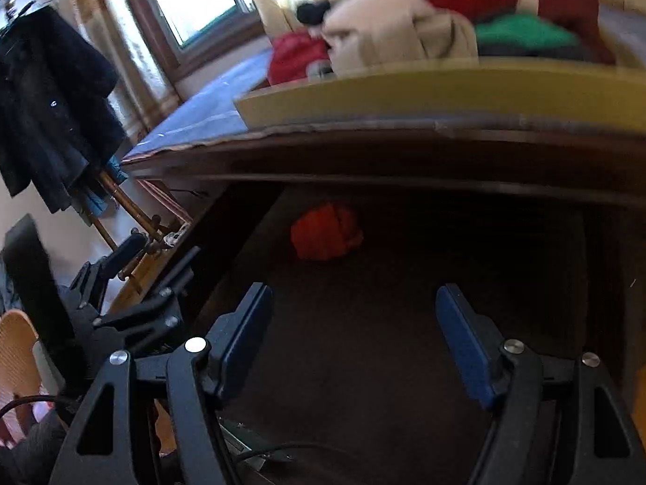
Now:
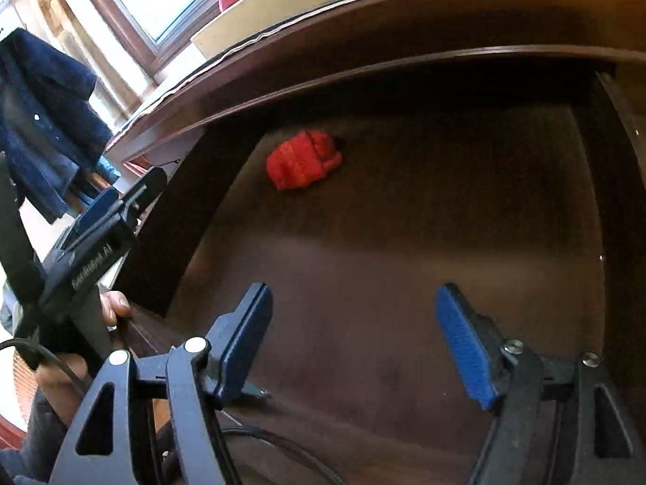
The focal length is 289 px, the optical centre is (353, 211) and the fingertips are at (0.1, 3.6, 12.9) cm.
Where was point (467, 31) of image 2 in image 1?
[511, 173]
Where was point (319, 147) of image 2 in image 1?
[344, 224]
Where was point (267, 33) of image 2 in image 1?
[317, 126]
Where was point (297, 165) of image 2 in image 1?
[321, 239]
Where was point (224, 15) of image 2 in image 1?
[273, 93]
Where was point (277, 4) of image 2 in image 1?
[333, 100]
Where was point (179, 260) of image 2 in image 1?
[194, 302]
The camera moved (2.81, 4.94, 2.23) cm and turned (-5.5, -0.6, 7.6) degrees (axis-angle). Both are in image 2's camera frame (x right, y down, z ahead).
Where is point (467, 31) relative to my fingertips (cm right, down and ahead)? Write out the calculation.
Same point in image 1: (511, 173)
Lens distortion: too large to triangulate
Depth by eye ≈ 12.9 cm
Right of the camera ≈ 6.4 cm
Down from the camera ≈ -10.0 cm
Offset = (right, down, depth) − fingertips = (6.4, -10.0, 12.9) − (0.1, 3.6, 12.9) = (6.3, -13.6, 0.0) cm
If I closed now, would that point be between the fingertips? no
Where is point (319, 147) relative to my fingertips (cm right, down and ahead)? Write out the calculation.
Same point in image 1: (344, 224)
Lens distortion: small
Corrected for the turn = (344, 224) rotated by (5.5, 0.6, -7.6) degrees = (347, 197)
Parallax in y = 197 − 147 = 50 px
Pixels from centre = 197 − 211 = -14 px
Depth = (focal length × move down − pixels from centre × move ahead) / parallax = (289 × 4.94 − (-14) × 2.23) / 50 = (1427.66 − (-31.22)) / 50 = 1458.88 / 50 = 29.2 cm
Right of the camera = (x − centre x) × depth / focal length = (319 − 353) × 29.2 / 289 = -3.4 cm
Down from the camera = (y − centre y) × depth / focal length = (147 − 211) × 29.2 / 289 = -6.5 cm
Offset = (right, down, depth) − fingertips = (-3.4, -6.5, 29.2) − (0.1, 3.6, 12.9) = (-3.5, -10.1, 16.3) cm
If I closed now, would that point be between the fingertips? no
